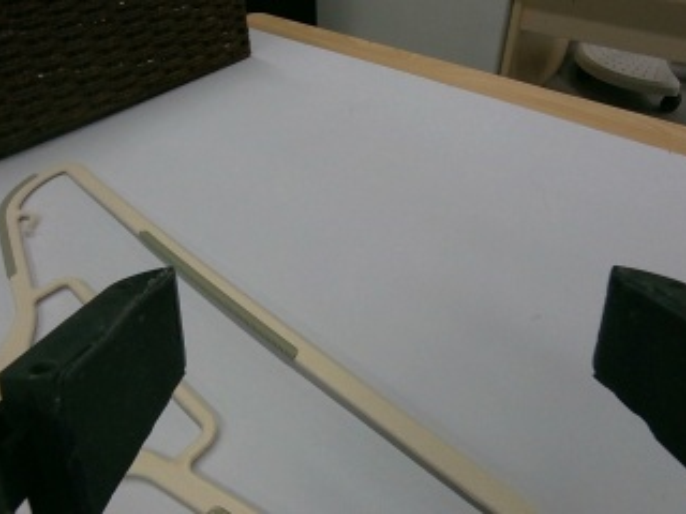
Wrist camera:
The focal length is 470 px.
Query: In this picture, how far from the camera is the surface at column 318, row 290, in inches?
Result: About 10.7 in
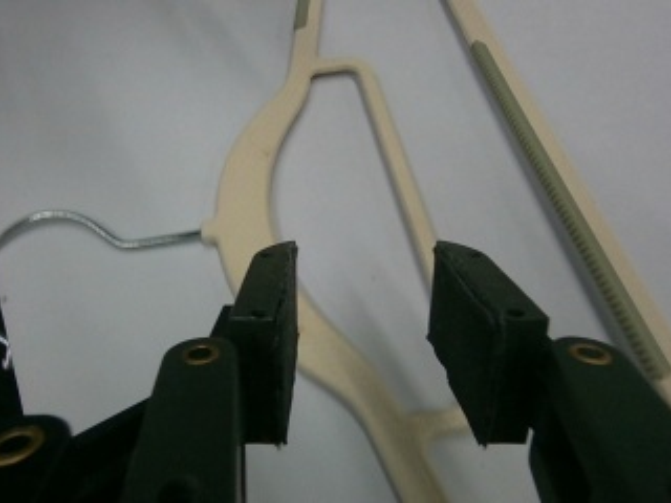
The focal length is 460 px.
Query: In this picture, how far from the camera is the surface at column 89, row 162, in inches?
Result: About 6.8 in
